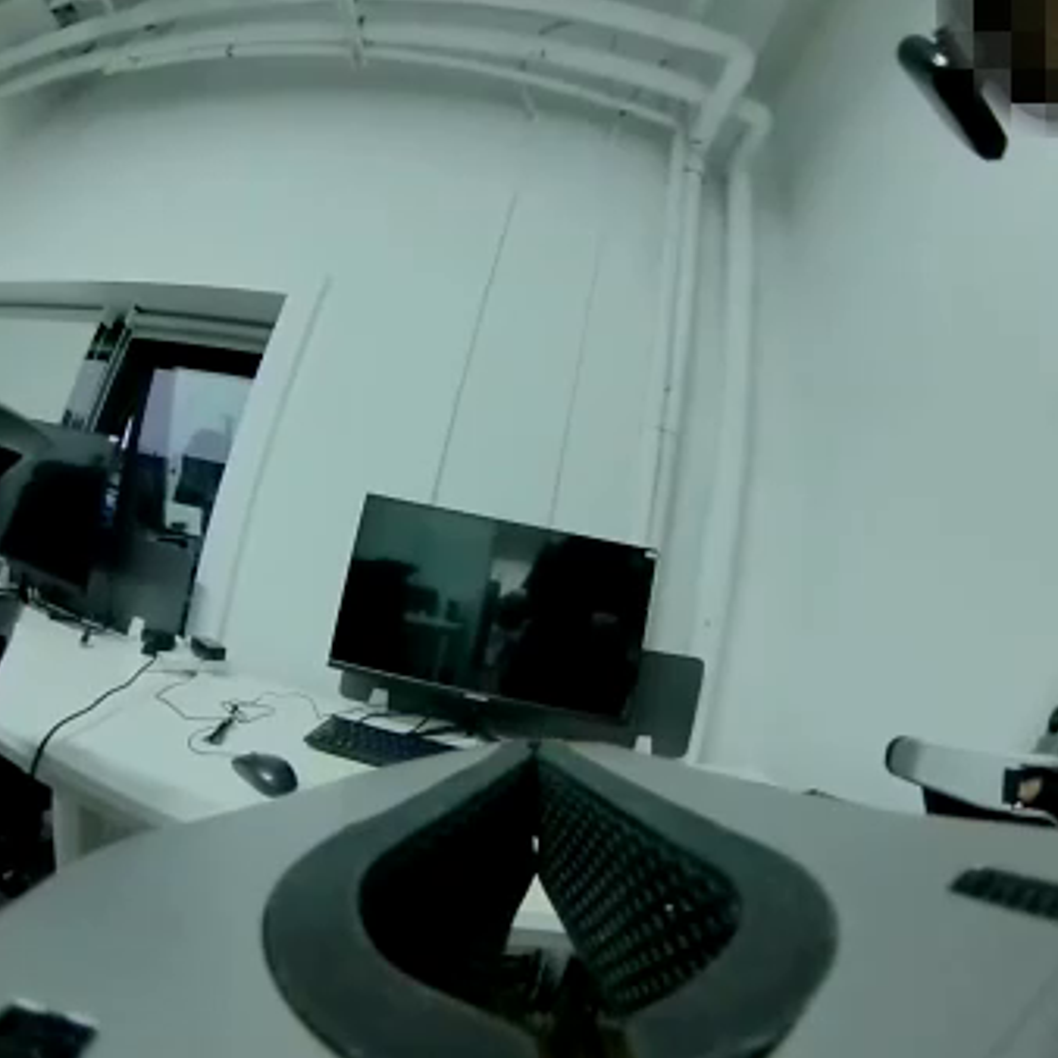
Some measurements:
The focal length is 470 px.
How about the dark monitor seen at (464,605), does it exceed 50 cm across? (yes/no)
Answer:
No.
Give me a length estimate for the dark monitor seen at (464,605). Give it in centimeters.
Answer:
61.9 cm.
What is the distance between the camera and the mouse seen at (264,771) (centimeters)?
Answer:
52.8 cm.
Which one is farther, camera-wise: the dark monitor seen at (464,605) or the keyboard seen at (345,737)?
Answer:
The dark monitor.
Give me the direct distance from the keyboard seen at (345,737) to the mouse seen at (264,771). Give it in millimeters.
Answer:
234 mm.
